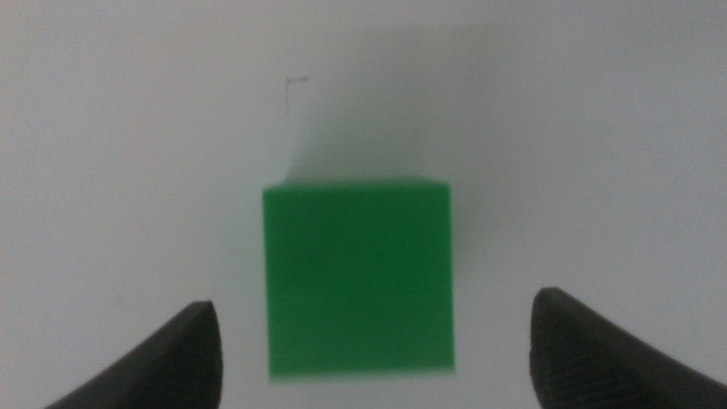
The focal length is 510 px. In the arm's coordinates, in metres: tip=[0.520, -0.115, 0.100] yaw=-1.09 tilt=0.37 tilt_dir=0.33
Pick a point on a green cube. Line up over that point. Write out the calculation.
Green cube: pixel (359, 244)
Where the gripper would land: (376, 303)
Gap right in the picture ≈ -0.003 m
Gap up in the picture ≈ 0.018 m
Picture right, in the arm's axes = (cos(yaw), sin(yaw)) = (cos(-1.09), sin(-1.09)) = (0.462, -0.887)
Picture up, in the arm's axes = (-sin(yaw), cos(yaw)) = (0.887, 0.462)
Move = gap right · picture right + gap up · picture up = -0.003 · (0.462, -0.887) + 0.018 · (0.887, 0.462) = (0.015, 0.011) m
New position = tip + move = (0.520, -0.115) + (0.015, 0.011) = (0.535, -0.104) m
Length of the move = √(0.015² + 0.011²) = 0.019 m
Lined up to begin with (within 0.02 m)? 0.019 < 0.02, so yes
